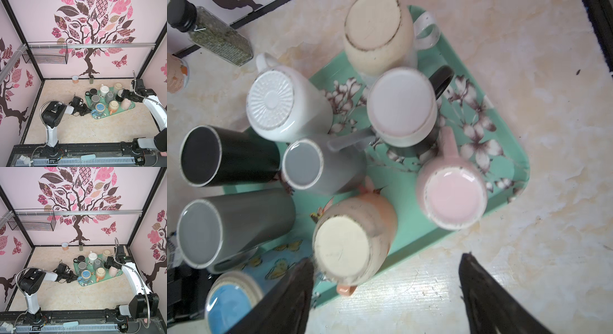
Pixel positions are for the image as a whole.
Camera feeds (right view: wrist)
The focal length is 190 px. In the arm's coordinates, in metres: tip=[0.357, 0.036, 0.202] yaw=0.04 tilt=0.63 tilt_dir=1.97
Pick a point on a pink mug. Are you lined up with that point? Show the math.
Pink mug: at (452, 196)
Going straight down, the gripper lands at: (415, 210)
Offset right in the picture ≈ 0.040 m
Offset up in the picture ≈ 0.028 m
Picture right, in the arm's axes = (cos(yaw), sin(yaw)) = (cos(0.04), sin(0.04)) = (0.999, 0.040)
Picture up, in the arm's axes = (-sin(yaw), cos(yaw)) = (-0.040, 0.999)
Move = offset right × picture right + offset up × picture up = 0.040 × (0.999, 0.040) + 0.028 × (-0.040, 0.999) = (0.039, 0.030) m
Target = tip + move = (0.357, 0.036) + (0.039, 0.030) = (0.396, 0.066) m
Distance to move = √(0.039² + 0.030²) = 0.049 m
Lined up (within 0.02 m)? 0.049 ≥ 0.02, so no
